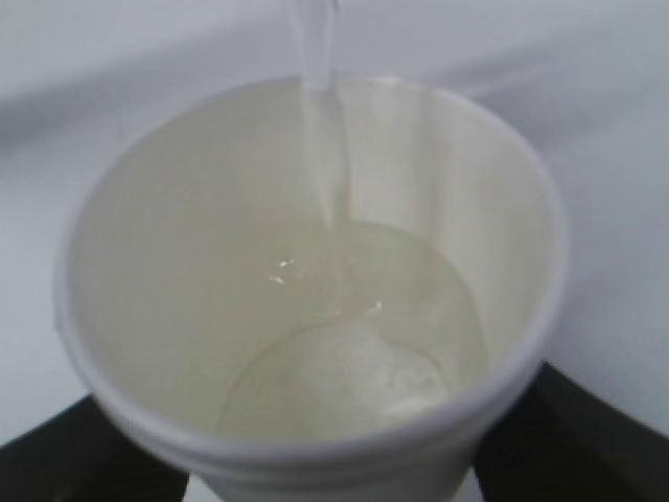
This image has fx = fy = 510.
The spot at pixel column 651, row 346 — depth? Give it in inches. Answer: 7.8
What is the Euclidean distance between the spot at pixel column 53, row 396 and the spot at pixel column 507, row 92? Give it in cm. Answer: 29.1
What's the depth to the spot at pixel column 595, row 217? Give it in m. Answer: 0.243
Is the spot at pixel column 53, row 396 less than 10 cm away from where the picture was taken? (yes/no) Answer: no
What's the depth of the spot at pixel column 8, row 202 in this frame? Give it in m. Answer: 0.317
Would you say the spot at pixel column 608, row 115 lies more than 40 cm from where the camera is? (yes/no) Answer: no
